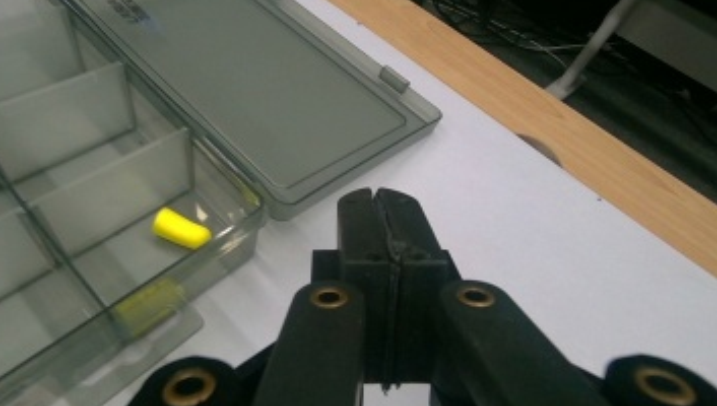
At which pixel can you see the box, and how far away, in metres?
(59,106), 0.177 metres

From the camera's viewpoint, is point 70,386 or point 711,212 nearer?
point 70,386

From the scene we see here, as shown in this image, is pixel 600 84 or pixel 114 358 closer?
pixel 114 358

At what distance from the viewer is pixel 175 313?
0.563 feet

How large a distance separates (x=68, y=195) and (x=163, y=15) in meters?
0.161

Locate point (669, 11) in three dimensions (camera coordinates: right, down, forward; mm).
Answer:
(863, -535, 1259)

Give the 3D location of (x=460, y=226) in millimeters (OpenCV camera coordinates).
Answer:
(53, 12, 234)

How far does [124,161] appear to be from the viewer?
0.159 metres

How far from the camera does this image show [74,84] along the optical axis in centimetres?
17.5

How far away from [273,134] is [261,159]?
1.8cm

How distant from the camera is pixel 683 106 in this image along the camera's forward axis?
167.2 centimetres

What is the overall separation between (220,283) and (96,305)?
0.047 m

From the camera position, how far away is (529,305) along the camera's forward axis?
0.216m

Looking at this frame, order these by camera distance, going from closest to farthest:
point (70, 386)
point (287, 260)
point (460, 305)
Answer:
point (460, 305) → point (70, 386) → point (287, 260)

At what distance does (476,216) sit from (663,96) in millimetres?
1852

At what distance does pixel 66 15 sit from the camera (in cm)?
20.0

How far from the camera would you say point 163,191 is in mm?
190

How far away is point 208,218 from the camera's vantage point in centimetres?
20.0
